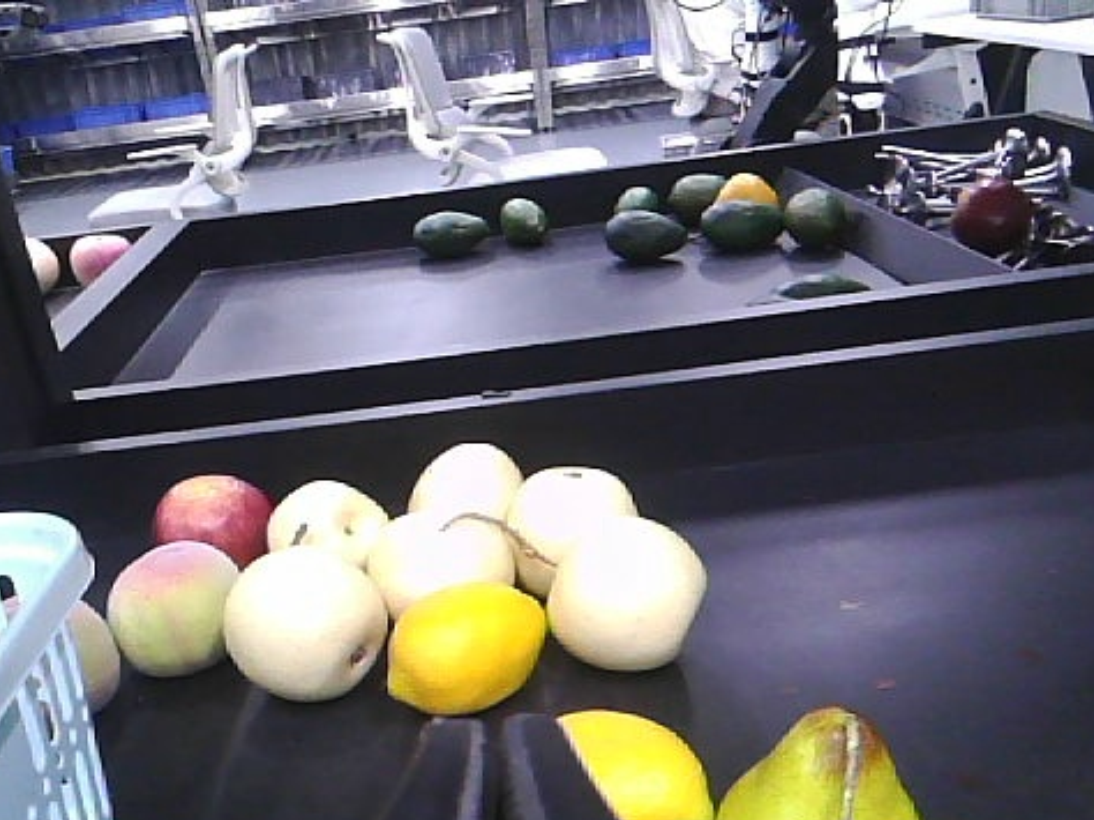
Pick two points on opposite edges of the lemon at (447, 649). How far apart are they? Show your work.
Physical size ~ 7.9 cm
Edge pixels: (388, 649), (541, 649)
Size in pixels = 541 - 388 = 153 px
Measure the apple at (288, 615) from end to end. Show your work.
Physical size ~ 8.4 cm
Edge pixels: (235, 586), (372, 662)
Size in pixels = sqrt((372 - 235)**2 + (662 - 586)**2) = 157 px
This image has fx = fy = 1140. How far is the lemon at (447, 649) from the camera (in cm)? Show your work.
Distance from the camera = focal length * physical size / size in pixels = 1140 * 7.9 / 153 = 58.9 cm
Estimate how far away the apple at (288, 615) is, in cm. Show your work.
Distance from the camera = focal length * physical size / size in pixels = 1140 * 8.4 / 157 = 61.0 cm
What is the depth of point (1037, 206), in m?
1.194
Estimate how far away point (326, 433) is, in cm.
82.0
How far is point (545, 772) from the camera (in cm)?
10.3
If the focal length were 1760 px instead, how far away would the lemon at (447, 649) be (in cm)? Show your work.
Distance from the camera = focal length * physical size / size in pixels = 1760 * 7.9 / 153 = 90.9 cm
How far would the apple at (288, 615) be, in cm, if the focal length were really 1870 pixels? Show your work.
Distance from the camera = focal length * physical size / size in pixels = 1870 * 8.4 / 157 = 100.1 cm
